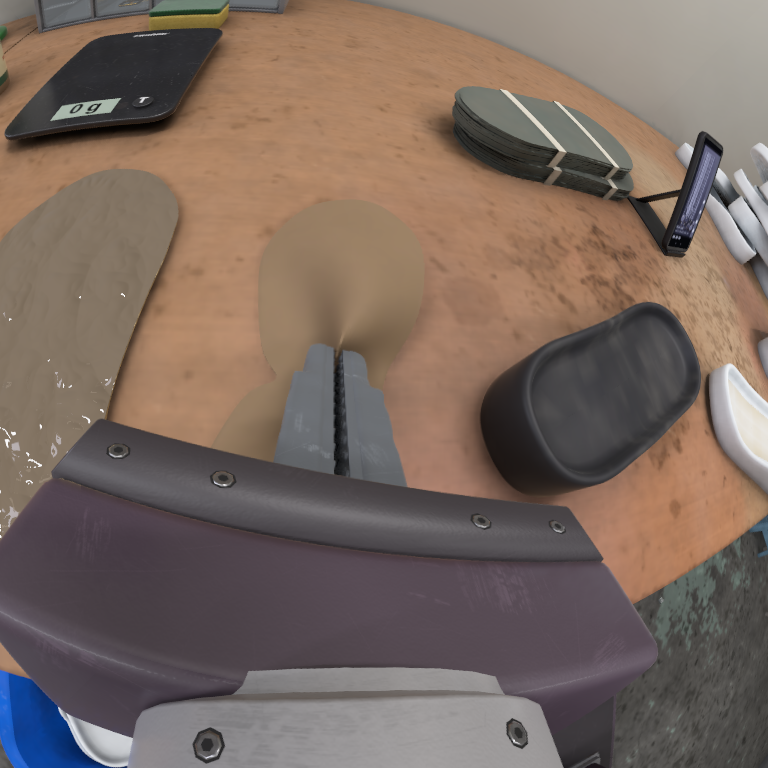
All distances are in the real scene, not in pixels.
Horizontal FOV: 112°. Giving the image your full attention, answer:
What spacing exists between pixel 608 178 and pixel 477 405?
1.139ft

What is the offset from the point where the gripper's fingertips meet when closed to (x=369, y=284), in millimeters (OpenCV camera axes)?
(17, -42, 2)

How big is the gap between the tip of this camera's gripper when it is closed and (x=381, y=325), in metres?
0.03

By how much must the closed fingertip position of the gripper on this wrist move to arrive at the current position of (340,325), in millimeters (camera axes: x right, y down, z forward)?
(4, -21, -3)

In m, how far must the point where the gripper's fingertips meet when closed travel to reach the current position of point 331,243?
0.07

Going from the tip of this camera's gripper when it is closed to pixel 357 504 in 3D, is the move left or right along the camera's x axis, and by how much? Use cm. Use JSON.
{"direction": "right", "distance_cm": 2.0}

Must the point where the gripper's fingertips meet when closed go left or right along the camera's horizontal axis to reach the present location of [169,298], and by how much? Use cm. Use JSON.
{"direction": "left", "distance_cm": 9.2}

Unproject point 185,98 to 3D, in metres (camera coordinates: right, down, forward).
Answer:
(-0.174, -0.251, 0.251)

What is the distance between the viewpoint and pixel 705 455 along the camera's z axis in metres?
0.28

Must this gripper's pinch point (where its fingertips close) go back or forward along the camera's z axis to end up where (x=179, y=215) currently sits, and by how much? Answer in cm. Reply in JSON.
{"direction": "forward", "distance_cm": 2.4}

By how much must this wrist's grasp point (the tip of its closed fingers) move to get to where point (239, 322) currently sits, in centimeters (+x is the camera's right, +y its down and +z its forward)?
(-5.1, -2.6, 1.2)

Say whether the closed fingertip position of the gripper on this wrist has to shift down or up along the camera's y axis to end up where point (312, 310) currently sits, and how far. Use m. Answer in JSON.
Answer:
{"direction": "up", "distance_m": 0.032}

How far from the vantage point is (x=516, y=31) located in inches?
20.80

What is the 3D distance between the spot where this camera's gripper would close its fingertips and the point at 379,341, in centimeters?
2.9

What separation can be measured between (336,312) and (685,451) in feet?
1.02

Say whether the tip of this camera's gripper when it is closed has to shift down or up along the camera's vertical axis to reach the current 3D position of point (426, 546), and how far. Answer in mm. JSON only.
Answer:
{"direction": "down", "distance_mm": 34}

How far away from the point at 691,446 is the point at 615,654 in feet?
1.07

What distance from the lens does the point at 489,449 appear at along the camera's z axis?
0.21 m

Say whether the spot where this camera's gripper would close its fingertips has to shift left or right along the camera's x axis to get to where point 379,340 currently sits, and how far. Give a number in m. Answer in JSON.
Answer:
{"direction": "right", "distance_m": 0.022}

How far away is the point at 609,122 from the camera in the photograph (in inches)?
21.32
